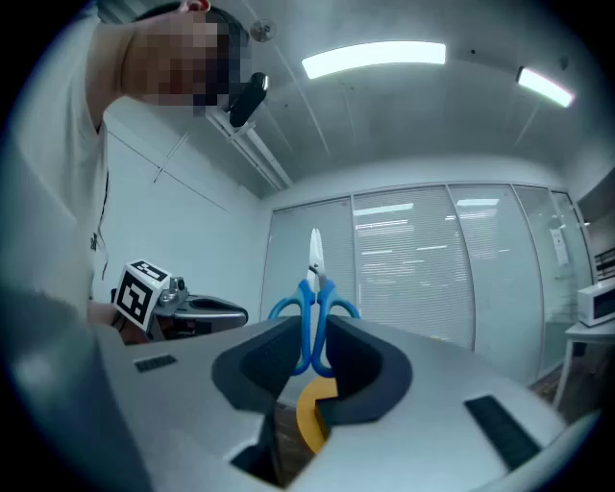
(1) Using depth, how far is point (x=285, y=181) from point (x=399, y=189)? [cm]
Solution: roughly 138.6 cm
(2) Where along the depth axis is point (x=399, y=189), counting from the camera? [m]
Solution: Around 1.318 m.
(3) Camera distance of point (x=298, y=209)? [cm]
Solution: The depth is 177.5 cm.
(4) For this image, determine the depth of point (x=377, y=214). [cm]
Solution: 136.6 cm or so.
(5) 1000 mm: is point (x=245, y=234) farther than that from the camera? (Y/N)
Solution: Y.
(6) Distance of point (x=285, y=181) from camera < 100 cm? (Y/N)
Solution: N.
